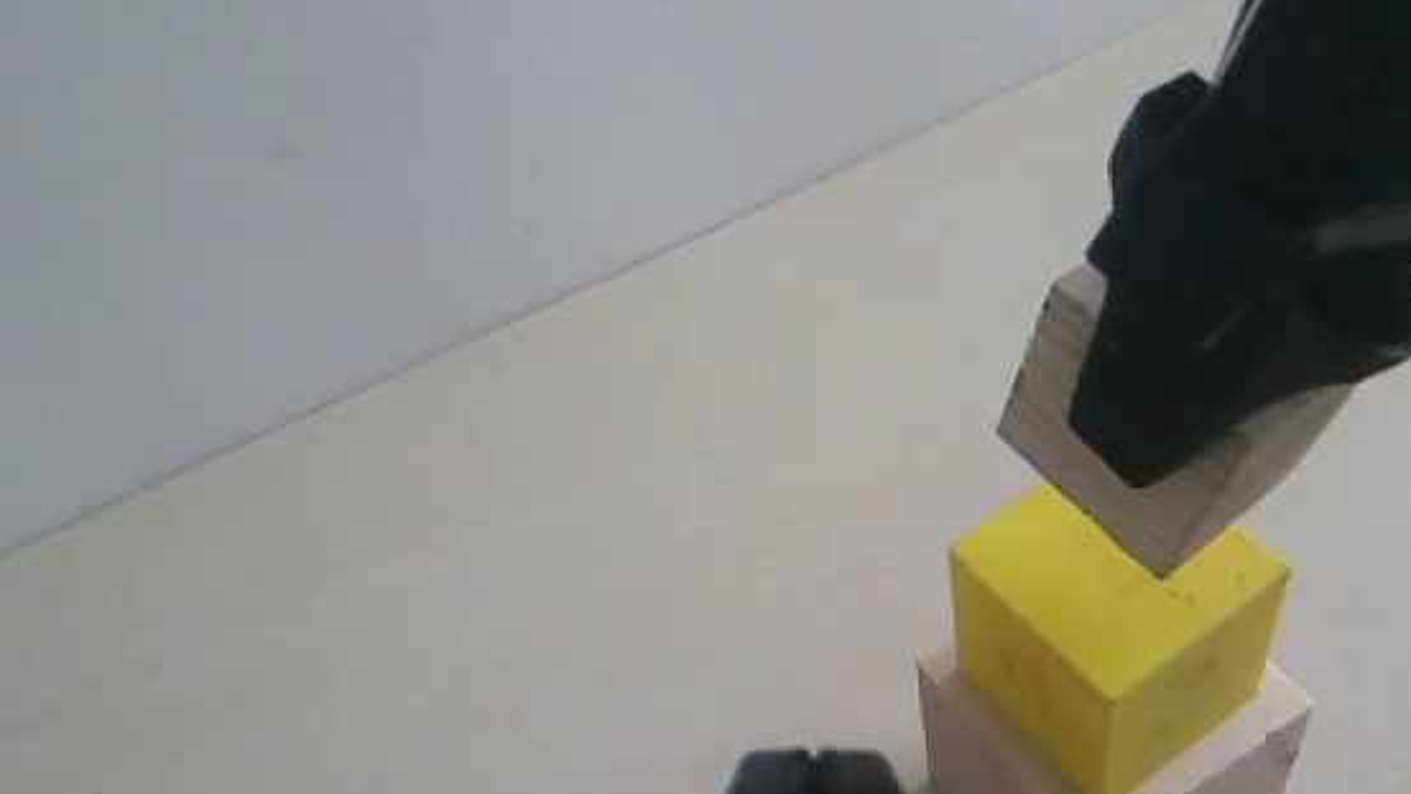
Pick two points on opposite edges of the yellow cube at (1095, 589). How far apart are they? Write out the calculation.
True size ≈ 8.2 cm
Edges: (1011, 505), (1224, 718)
Apparent size = √((1224 - 1011)² + (718 - 505)²) = 301 px
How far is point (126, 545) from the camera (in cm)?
54.2
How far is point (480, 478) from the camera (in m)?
0.544
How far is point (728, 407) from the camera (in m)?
0.555
